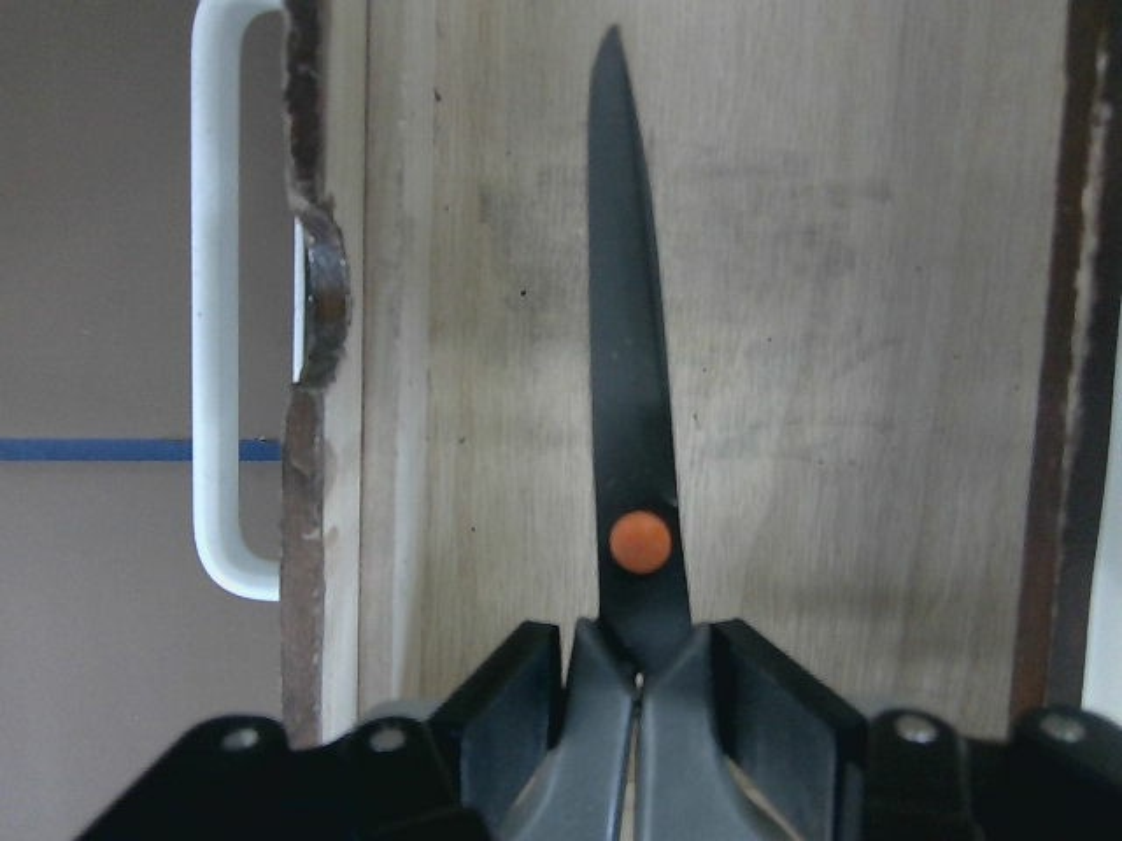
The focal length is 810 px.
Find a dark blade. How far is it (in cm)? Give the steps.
Location: (644, 608)
Edge pixels: (595, 63), (650, 669)
Apparent size = √((650 - 595)² + (669 - 63)²) = 608 px
Real size ≈ 9.7 cm
Depth = focal length · real size / apparent size = 810 · 9.7 / 608 = 12.9 cm
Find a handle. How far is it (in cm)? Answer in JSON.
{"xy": [251, 577], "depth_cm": 22.3}
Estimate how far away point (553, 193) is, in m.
0.237
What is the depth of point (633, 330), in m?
0.127
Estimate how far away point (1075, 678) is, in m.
0.172
